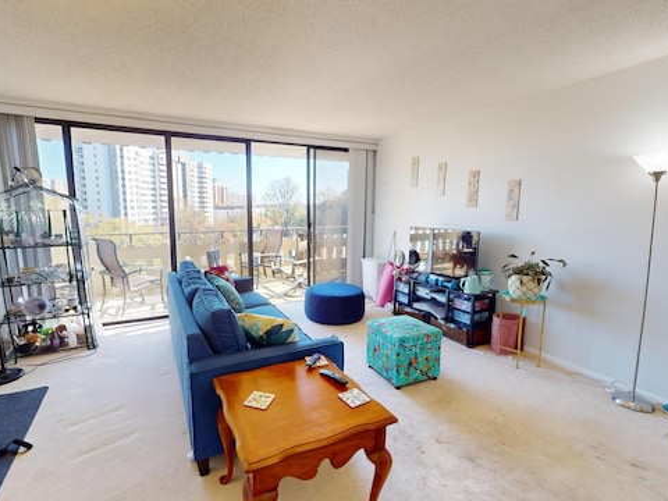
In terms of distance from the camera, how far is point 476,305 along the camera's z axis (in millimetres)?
3466

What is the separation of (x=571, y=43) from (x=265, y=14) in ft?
6.19

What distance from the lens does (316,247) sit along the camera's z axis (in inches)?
205

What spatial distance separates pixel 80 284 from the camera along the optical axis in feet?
10.3

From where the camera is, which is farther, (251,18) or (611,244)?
(611,244)

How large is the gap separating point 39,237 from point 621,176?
5.17m

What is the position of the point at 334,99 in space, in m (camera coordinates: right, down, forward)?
(-0.01, -1.43, 3.19)

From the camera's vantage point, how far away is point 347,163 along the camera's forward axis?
5242 millimetres

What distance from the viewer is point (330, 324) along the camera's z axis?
12.8 feet

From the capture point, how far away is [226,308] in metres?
1.85

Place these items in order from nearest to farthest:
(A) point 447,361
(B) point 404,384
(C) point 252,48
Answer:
(C) point 252,48, (B) point 404,384, (A) point 447,361

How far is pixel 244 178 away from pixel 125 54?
2303 millimetres

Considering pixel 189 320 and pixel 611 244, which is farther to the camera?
pixel 611 244

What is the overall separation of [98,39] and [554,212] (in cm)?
372

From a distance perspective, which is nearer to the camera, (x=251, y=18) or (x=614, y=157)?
(x=251, y=18)

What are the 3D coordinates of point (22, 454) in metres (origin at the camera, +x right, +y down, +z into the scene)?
(-1.78, 1.17, 1.76)

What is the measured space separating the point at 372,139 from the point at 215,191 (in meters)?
2.46

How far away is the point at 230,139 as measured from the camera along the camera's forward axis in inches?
166

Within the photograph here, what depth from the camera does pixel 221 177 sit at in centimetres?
437

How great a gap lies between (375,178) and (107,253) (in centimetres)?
386

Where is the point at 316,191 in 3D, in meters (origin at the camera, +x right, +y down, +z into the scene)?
(-0.29, -0.90, 5.07)

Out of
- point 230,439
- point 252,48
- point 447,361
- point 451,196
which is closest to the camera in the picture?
point 230,439

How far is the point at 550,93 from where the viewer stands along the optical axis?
3.12 meters
